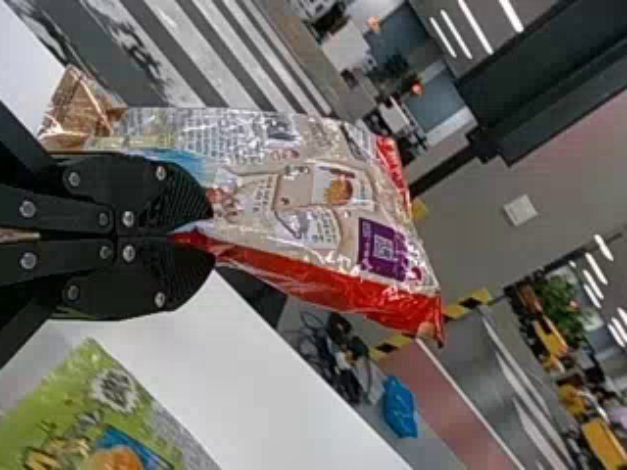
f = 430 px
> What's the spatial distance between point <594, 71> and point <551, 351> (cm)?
923.6 cm
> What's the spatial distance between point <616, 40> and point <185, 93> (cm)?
215.7 cm
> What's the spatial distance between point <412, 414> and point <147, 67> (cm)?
241.6 cm
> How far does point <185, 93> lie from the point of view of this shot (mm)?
2549 mm
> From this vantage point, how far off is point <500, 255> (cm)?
215.1 cm
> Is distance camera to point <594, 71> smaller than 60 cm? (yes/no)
No
